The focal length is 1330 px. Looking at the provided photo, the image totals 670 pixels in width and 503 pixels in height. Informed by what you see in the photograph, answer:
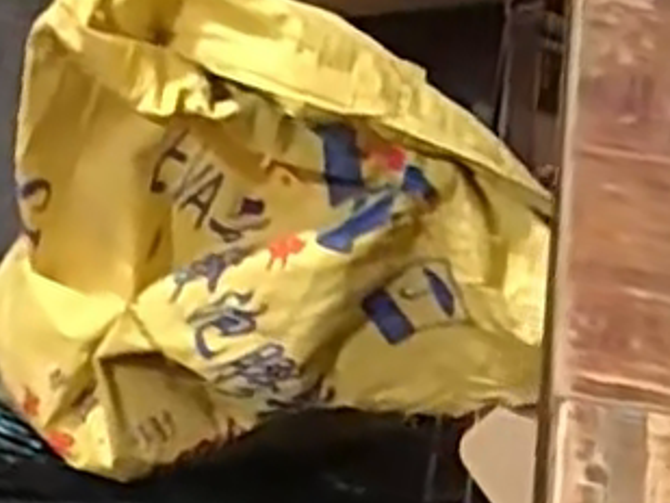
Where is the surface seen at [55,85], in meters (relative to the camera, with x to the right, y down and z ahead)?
(-0.210, -0.124, 1.015)

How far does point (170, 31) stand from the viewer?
958 millimetres

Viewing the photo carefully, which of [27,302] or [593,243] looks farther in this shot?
[27,302]

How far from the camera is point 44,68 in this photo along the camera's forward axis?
0.999 m

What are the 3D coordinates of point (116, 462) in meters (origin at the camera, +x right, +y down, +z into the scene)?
(-0.182, 0.176, 1.106)

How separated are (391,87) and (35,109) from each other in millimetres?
303

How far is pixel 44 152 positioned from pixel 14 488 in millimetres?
301

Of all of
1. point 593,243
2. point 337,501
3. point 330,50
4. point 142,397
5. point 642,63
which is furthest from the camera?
point 337,501

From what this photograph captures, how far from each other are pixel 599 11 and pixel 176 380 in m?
0.644

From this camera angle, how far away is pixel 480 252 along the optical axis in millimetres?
909

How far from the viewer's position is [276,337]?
96.5 centimetres

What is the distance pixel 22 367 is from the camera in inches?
44.66

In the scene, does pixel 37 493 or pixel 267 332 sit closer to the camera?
pixel 267 332

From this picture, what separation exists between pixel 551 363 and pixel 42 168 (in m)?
0.689

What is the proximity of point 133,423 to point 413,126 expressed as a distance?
37.9 cm

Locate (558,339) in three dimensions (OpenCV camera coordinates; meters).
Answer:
(0.078, 0.030, 0.461)

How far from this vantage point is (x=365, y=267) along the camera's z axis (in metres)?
0.923

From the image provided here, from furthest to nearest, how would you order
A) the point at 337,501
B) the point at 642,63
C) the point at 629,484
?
the point at 337,501 > the point at 642,63 > the point at 629,484

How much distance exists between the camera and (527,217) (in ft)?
2.933

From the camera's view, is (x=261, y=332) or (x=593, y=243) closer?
(x=593, y=243)

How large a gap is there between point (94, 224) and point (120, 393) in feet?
0.458

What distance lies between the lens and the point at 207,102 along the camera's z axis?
920 mm

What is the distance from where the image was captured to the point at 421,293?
0.955 m
